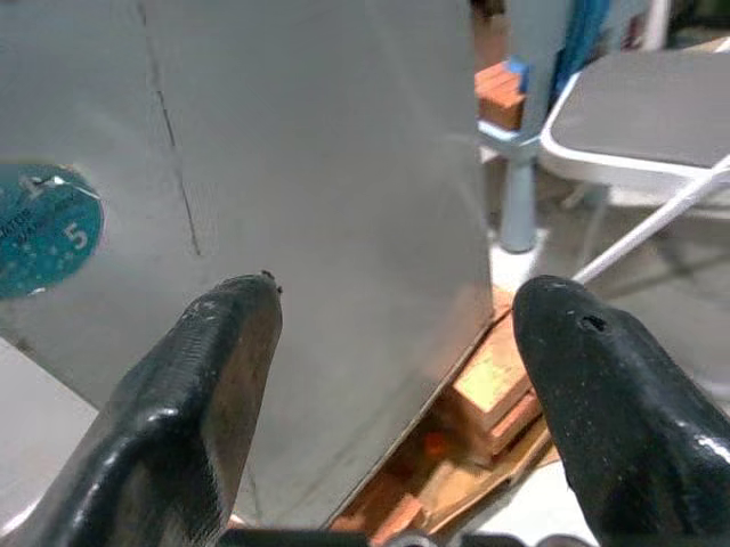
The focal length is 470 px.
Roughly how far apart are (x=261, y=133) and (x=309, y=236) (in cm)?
9.7

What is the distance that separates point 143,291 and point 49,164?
0.091 m

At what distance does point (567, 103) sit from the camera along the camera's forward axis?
79.4cm

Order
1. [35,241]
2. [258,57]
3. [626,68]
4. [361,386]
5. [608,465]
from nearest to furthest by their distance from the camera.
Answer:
[608,465] < [35,241] < [258,57] < [361,386] < [626,68]

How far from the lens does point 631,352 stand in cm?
6.7

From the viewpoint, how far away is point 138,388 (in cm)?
6.2

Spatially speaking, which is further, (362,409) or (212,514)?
(362,409)

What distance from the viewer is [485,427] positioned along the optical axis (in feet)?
2.335

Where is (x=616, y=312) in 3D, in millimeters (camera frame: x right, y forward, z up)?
(42, 77, -7)

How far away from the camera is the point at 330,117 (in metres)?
0.354

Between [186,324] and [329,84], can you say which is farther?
[329,84]

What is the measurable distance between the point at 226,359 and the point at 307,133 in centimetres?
29.9

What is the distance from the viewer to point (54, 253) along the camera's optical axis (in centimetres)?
24.7

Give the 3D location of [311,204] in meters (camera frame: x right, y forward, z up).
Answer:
(-0.043, 0.371, 0.055)

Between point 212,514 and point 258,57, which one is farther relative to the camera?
point 258,57

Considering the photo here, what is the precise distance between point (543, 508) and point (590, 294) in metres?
0.800

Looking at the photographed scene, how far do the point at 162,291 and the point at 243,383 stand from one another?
0.251 metres

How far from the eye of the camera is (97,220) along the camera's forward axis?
0.256 m

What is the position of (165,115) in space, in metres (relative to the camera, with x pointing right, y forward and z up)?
(-0.113, 0.263, 0.090)

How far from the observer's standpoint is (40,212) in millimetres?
235

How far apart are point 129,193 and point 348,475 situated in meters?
0.460

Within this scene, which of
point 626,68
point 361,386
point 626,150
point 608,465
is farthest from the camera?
point 626,68

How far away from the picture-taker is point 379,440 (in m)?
0.616
